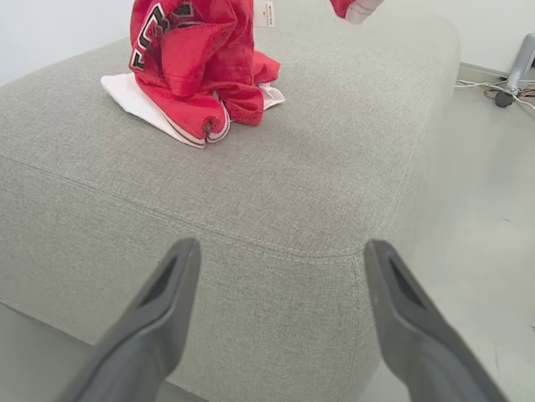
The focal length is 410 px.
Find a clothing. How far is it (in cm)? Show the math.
Location: (198, 66)
Opposite edges: (135, 77), (252, 29)
Size in pixels = √((252 - 135)² + (77 - 29)²) = 126 px
Real size ≈ 12.2 cm
Distance = focal length × real size / size in pixels = 410 × 12.2 / 126 = 39.7 cm
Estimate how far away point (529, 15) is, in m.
1.45
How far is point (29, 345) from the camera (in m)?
0.59
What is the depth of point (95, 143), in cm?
39.9
